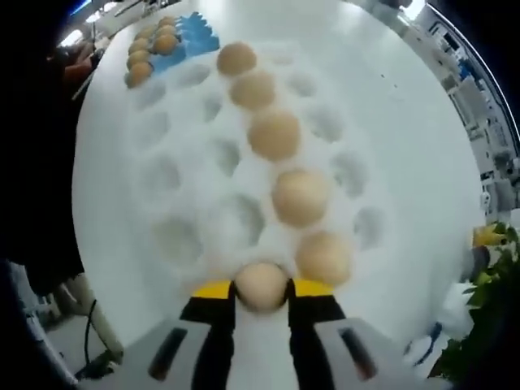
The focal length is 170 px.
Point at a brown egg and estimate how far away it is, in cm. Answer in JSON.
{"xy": [301, 197], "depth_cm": 11.4}
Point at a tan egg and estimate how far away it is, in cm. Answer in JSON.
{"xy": [322, 253], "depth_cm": 11.4}
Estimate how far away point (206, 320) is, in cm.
6.0
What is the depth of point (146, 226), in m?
0.13
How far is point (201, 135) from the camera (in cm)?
12.8
